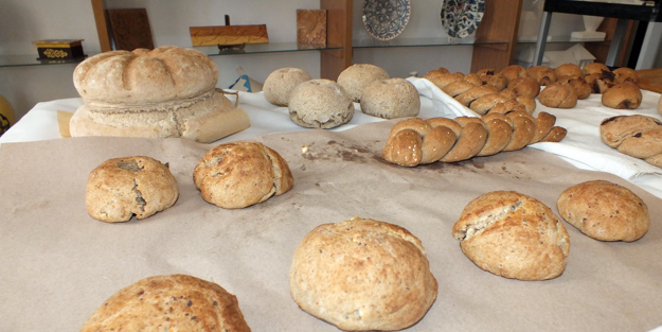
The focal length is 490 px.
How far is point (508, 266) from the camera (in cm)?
49.2
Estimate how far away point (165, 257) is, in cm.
51.5
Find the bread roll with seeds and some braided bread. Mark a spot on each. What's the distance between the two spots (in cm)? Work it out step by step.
Bread roll with seeds: at (513, 237), depth ~ 50.6 cm
Braided bread: at (466, 137), depth ~ 70.5 cm
Difference in the image plane ~ 11.5 cm
Depth difference = 70.5 - 50.6 = 19.9 cm
Distance = sqrt(difference in the image plane**2 + depth difference**2) = sqrt(11.5**2 + 19.9**2) = 23.0 cm
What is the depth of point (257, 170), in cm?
59.6
